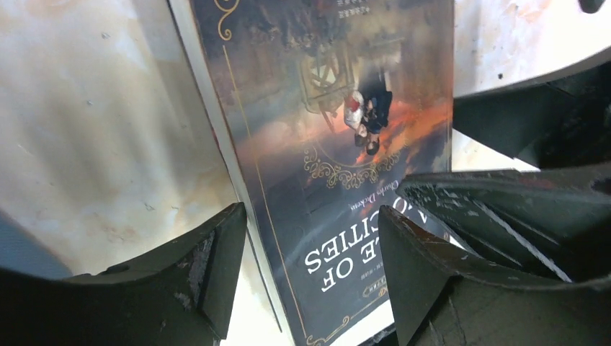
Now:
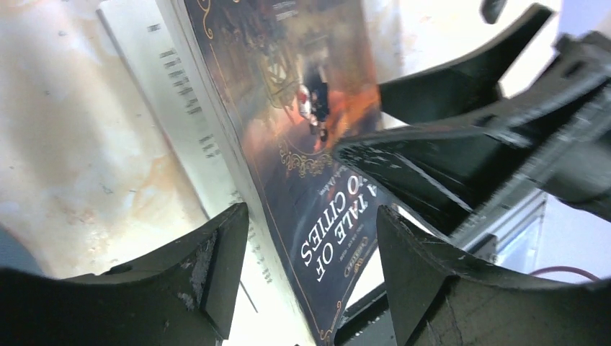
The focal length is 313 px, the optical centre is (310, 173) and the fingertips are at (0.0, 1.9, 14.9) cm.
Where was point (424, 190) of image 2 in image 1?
[505, 244]
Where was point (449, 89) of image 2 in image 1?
[542, 108]
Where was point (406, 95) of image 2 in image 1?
[485, 111]
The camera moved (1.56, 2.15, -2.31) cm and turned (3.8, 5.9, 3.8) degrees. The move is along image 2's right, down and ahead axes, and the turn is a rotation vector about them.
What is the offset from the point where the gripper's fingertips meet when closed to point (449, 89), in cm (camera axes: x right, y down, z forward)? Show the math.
In image 1: (542, 108)
Lens distortion: small
With the camera's turn undone = (542, 108) rotated by (-3.8, -5.9, -3.8) degrees = (489, 120)
Shift in x = 489 - 449 = 40 px
Pixels from centre = 489 - 310 = 179 px
Depth = (focal length · move right - pixels from centre · move ahead) / shift = (313 · 1.56 - 179 · (-2.31)) / 40 = (488.28 - (-413.49)) / 40 = 901.77 / 40 = 22.5 cm
Right of the camera = (x - centre x) · depth / focal length = (449 - 310) · 22.5 / 313 = 10.0 cm
Down from the camera = (y - centre y) · depth / focal length = (89 - 173) · 22.5 / 313 = -6.0 cm
Offset = (right, down, depth) - fingertips = (10.0, -6.0, 22.5) - (0.0, 1.9, 14.9) = (10.0, -7.9, 7.6) cm
Between the fingers? no
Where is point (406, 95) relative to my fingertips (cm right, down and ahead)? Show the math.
In image 1: (485, 111)
Lens distortion: small
With the camera's turn undone = (485, 111) rotated by (-3.8, -5.9, -3.8) degrees = (440, 125)
Shift in x = 440 - 406 = 34 px
Pixels from centre = 440 - 310 = 130 px
Depth = (focal length · move right - pixels from centre · move ahead) / shift = (313 · 1.56 - 130 · (-2.31)) / 34 = (488.28 - (-300.3)) / 34 = 788.58 / 34 = 23.2 cm
Right of the camera = (x - centre x) · depth / focal length = (406 - 310) · 23.2 / 313 = 7.1 cm
Down from the camera = (y - centre y) · depth / focal length = (95 - 173) · 23.2 / 313 = -5.8 cm
Offset = (right, down, depth) - fingertips = (7.1, -5.8, 23.2) - (0.0, 1.9, 14.9) = (7.1, -7.7, 8.3) cm
Between the fingers? no
